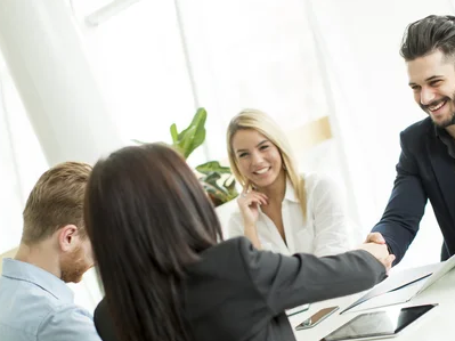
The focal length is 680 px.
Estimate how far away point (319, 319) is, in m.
1.706
